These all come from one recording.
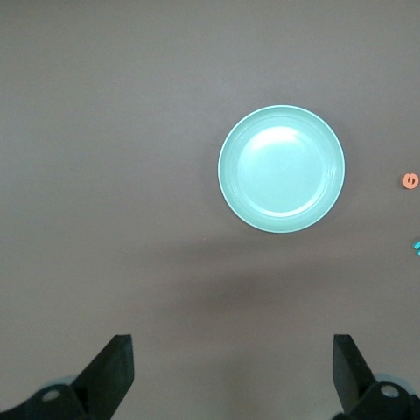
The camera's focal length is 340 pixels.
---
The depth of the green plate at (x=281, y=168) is 21in.
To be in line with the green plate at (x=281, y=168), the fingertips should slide 2in to the right.
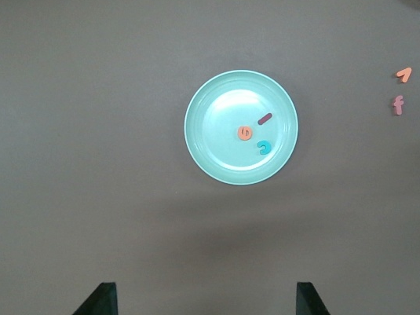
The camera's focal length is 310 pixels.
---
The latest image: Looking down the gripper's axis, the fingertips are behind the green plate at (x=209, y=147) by 16in.
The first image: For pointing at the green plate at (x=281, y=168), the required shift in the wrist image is up.
